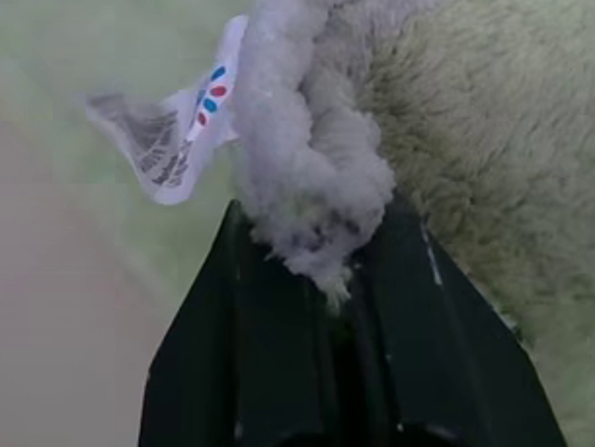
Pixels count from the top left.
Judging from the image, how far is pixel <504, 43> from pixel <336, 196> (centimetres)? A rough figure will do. Around 4 cm
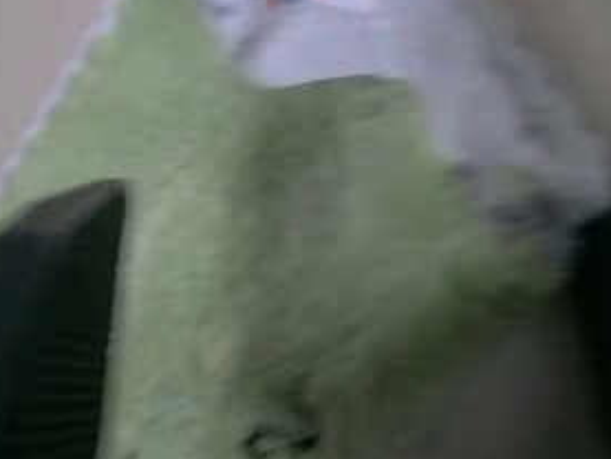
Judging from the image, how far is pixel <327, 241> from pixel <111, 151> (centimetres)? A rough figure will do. Around 7 cm
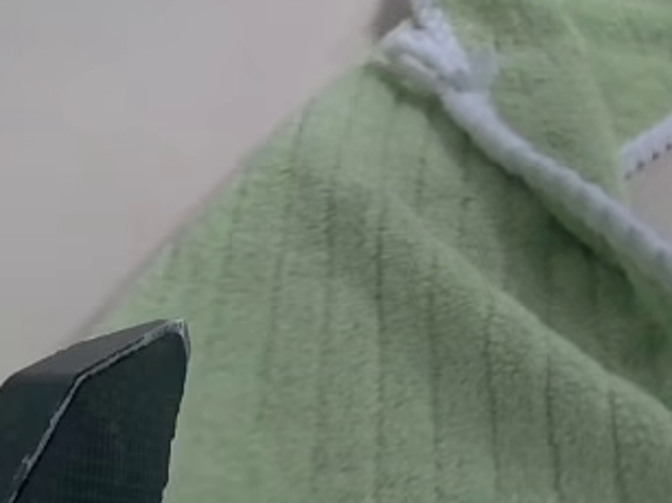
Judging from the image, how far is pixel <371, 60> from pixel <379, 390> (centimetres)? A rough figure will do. Around 14 cm
